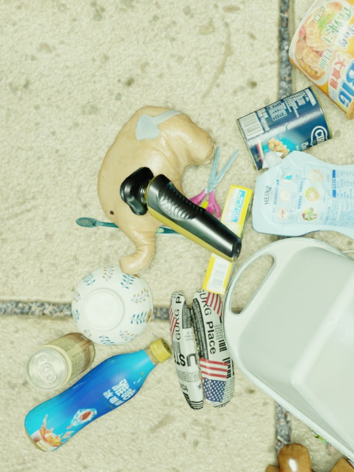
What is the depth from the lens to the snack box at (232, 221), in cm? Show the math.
Edges: (242, 186), (213, 293)
Physical size parallel to the image plane ~ 14.6 cm
Apparent size = sqrt((242 - 213)**2 + (293 - 186)**2) = 111 px
Focal length ~ 600 px
Distance = focal length * physical size / apparent size = 600 * 14.6 / 111 = 78.9 cm
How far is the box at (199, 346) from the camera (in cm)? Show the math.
Edges: (198, 290), (219, 407)
Physical size parallel to the image plane ~ 16.1 cm
Apparent size = sqrt((219 - 198)**2 + (407 - 290)**2) = 119 px
Distance = focal length * physical size / apparent size = 600 * 16.1 / 119 = 81.2 cm
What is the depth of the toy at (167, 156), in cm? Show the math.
Edges: (203, 129), (120, 269)
Physical size parallel to the image plane ~ 21.8 cm
Apparent size = sqrt((203 - 120)**2 + (269 - 129)**2) = 163 px
Distance = focal length * physical size / apparent size = 600 * 21.8 / 163 = 80.2 cm
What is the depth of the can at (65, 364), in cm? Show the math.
Edges: (28, 378), (94, 346)
Physical size parallel to the image plane ~ 9.8 cm
Apparent size = sqrt((94 - 28)**2 + (378 - 346)**2) = 73 px
Distance = focal length * physical size / apparent size = 600 * 9.8 / 73 = 80.5 cm
